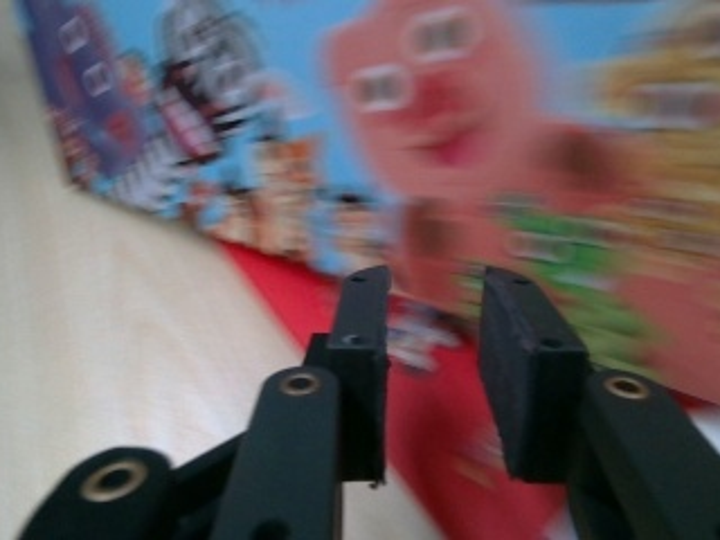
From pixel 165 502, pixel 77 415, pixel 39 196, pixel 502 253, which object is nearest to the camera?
pixel 165 502

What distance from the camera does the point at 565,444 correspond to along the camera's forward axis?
7.1cm

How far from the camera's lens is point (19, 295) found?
7.15 inches

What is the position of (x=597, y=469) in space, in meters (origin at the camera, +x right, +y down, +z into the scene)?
(0.032, 0.027, 0.064)

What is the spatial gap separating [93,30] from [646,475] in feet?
0.68

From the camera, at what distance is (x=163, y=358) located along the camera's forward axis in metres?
0.15

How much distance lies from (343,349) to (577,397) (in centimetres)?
3.5

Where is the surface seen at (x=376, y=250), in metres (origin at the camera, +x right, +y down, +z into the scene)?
(0.004, -0.005, 0.121)

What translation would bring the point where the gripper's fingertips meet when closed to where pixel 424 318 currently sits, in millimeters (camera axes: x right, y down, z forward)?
(2, 6, 14)

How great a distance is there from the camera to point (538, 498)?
3.47 inches

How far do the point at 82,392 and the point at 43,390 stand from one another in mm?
13

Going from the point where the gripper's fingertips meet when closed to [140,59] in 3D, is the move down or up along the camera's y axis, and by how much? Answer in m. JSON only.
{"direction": "up", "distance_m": 0.077}

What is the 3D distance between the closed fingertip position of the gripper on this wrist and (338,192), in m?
0.03

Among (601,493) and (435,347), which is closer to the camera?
(601,493)

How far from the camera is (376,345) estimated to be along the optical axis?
72 millimetres

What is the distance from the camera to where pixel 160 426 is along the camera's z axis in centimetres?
14.1

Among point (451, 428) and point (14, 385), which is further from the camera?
point (14, 385)

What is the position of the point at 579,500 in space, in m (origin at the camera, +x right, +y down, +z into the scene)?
(0.031, 0.033, 0.067)

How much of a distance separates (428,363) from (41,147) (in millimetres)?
231

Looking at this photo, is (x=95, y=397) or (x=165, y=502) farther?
(x=95, y=397)

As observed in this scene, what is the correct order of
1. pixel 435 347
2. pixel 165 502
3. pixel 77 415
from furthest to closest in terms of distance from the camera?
pixel 77 415
pixel 435 347
pixel 165 502

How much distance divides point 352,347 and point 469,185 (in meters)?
0.04

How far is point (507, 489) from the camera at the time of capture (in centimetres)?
9.5

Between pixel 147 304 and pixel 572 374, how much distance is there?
0.476ft

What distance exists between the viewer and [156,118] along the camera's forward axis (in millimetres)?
169

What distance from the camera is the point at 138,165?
18.6cm

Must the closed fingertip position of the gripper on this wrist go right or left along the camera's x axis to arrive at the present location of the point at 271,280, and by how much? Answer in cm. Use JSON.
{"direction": "left", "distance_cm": 4.4}
